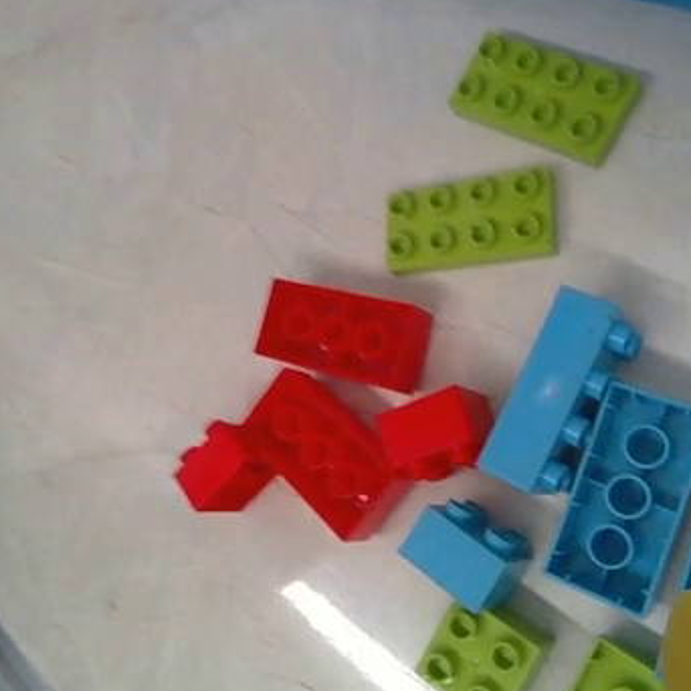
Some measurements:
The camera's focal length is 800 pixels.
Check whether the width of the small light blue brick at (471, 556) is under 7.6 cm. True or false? True.
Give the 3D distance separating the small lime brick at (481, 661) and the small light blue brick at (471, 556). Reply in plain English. Just about 3.5 cm.
